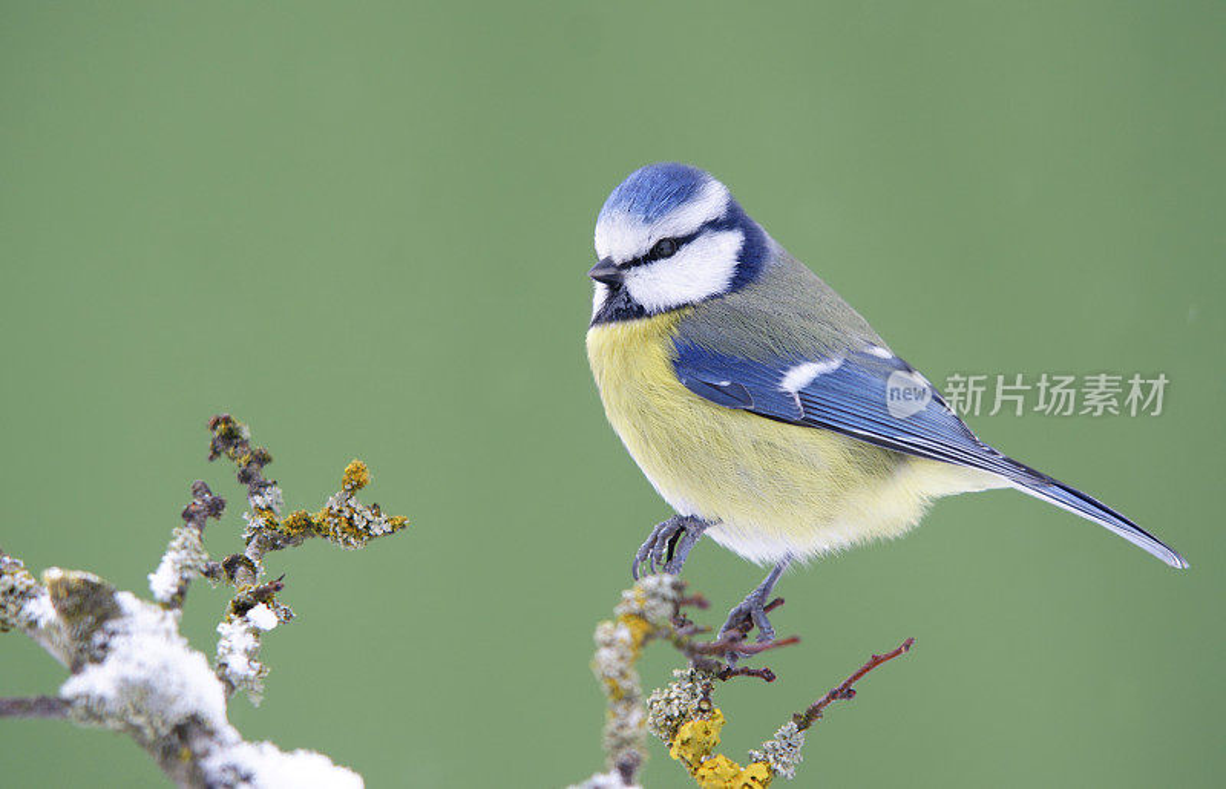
Operator: So how far away from us is the blue tit in this picture? Report lengths in centimetres. A rough figure will do.
Robot: Approximately 24 centimeters.
Operator: More than 50 centimeters between the camera and point <694, 360>? True or false?
Robot: false
Operator: which one closer to camera, point <862, 507> or point <16, 610>?
Robot: Pretty sure it's point <16, 610>.
Operator: What's the distance between point <16, 610> and point <694, 360>? Report lengths in centimetres. A rough figure will do.
Robot: Best guess: 12 centimeters.
Operator: Roughly how far is the blue tit at <771, 394> from point <862, 507> in the actual scene? Report lengths in centimetres. A rough figure will do.
Robot: Just about 2 centimeters.
